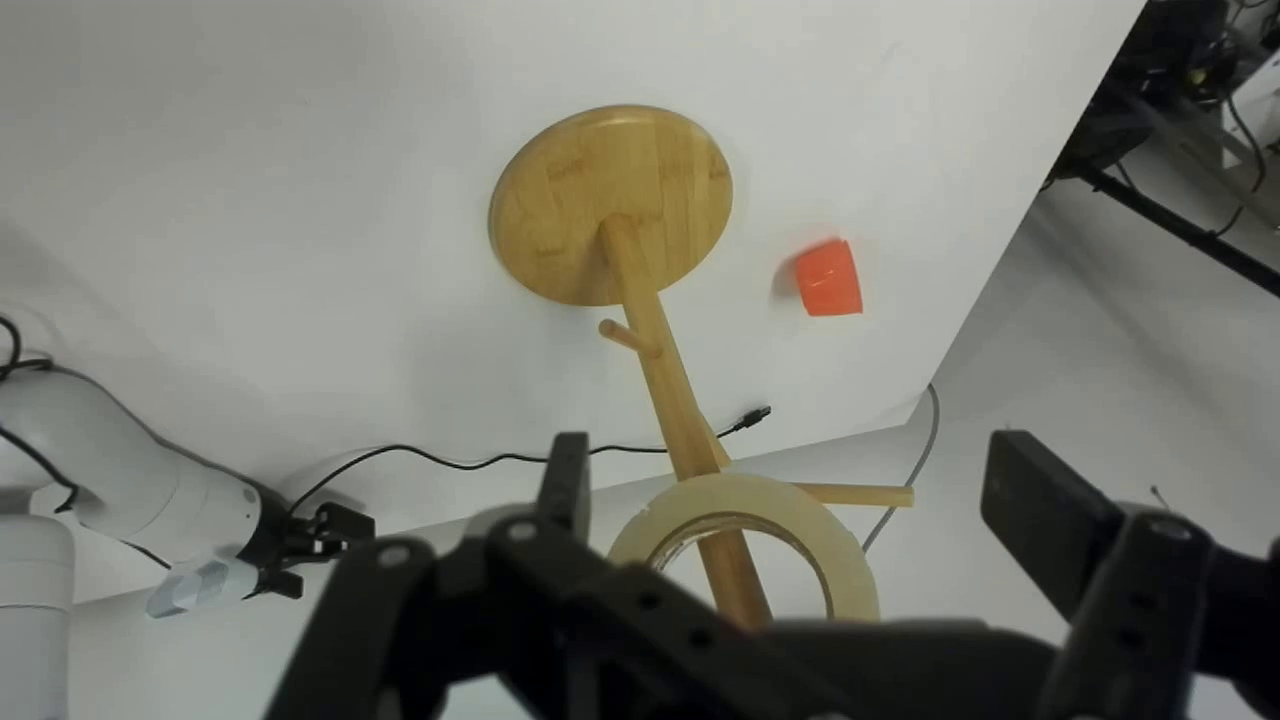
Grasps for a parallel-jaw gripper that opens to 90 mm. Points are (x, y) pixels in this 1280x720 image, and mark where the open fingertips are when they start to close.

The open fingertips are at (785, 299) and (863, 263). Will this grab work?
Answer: Yes

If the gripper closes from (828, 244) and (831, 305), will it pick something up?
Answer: Yes

